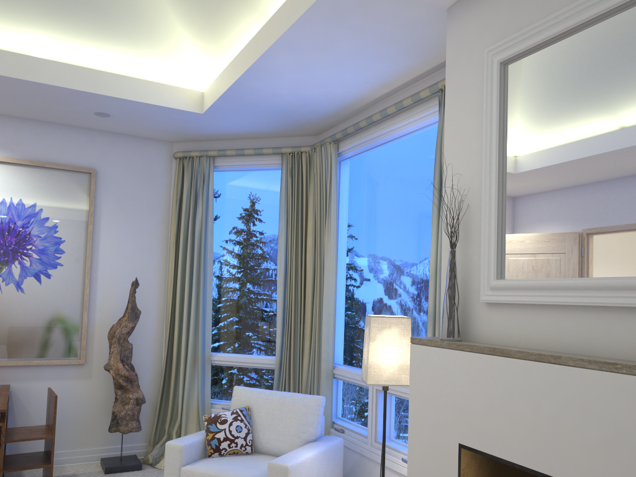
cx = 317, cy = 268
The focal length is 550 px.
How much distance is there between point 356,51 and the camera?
2.71 metres

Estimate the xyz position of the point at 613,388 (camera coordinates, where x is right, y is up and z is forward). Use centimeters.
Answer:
(78, -32, 145)

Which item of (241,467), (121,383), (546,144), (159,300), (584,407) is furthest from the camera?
(159,300)

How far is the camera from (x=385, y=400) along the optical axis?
261 centimetres

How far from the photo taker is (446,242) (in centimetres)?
221

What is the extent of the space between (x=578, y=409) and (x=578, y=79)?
3.28 ft

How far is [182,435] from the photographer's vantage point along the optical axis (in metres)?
4.14

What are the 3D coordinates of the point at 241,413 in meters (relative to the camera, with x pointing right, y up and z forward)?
(-0.46, -0.87, 3.27)

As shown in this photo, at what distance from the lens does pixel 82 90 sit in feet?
11.1

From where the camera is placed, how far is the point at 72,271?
13.4 feet

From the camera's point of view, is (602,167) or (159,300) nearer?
(602,167)

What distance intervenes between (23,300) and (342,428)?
2422 mm

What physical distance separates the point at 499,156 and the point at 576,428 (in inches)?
37.2

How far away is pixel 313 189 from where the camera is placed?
4033 millimetres

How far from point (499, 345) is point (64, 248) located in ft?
10.8

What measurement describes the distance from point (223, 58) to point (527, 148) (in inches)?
89.5

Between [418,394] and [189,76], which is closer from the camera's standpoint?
[418,394]

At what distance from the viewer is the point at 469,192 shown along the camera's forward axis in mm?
2117

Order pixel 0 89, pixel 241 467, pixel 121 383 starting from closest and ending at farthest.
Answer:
pixel 241 467 < pixel 0 89 < pixel 121 383

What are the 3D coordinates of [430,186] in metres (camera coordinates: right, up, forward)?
(0.63, 0.45, 3.05)

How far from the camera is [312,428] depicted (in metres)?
3.15

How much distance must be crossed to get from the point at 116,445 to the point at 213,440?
1446 mm

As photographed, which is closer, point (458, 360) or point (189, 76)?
point (458, 360)
